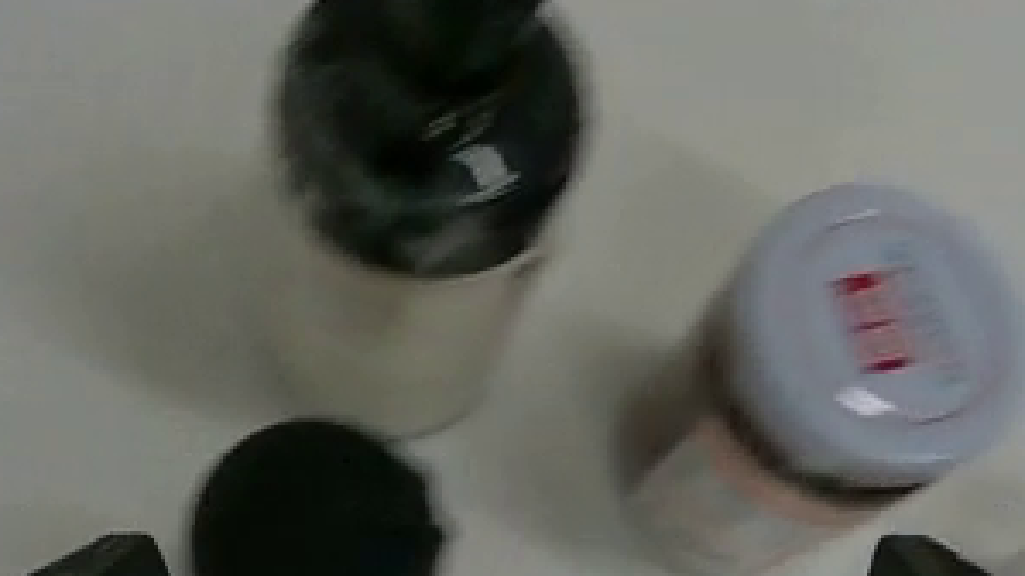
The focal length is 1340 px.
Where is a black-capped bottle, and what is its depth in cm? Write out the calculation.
Position in the image: (430, 118)
Edge pixels: (279, 158), (574, 174)
Size in the image = sqrt((574 - 279)^2 + (174 - 158)^2) = 295 px
Real size ≈ 5.3 cm
Depth = focal length * real size / size in the image = 1340 * 5.3 / 295 = 24.1 cm
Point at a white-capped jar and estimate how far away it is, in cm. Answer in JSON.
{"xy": [858, 358], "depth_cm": 25.7}
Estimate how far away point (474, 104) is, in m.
0.23
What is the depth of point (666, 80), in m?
0.39
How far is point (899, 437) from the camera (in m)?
0.25
